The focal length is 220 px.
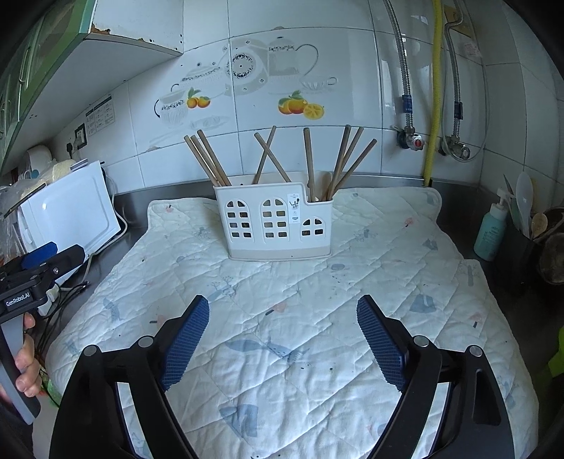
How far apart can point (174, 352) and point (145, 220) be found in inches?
26.52

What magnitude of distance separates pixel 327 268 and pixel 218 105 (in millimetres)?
430

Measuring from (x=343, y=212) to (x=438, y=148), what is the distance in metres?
0.30

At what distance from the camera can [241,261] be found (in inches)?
15.52

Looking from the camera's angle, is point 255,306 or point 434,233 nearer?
point 255,306

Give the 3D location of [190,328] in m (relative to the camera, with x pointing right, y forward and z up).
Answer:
(-0.041, 0.087, -0.040)

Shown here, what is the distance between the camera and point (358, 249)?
402mm

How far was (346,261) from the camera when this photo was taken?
0.37 m

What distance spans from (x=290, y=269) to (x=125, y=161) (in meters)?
0.60

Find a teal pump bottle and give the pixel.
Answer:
[491,233]

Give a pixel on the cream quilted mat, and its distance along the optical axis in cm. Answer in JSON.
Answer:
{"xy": [317, 318], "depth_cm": 27.4}

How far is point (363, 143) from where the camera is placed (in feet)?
1.41

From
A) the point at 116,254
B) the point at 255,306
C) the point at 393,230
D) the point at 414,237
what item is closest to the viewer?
the point at 255,306

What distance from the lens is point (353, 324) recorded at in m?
0.26

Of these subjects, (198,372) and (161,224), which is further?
(161,224)

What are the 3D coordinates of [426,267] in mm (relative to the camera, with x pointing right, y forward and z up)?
(261, 326, -49)

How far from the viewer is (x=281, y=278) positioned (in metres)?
0.35

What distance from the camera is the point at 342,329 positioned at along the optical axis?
25.2cm

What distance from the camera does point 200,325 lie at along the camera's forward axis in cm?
9.9

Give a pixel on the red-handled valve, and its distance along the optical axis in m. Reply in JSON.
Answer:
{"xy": [416, 143], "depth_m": 0.343}
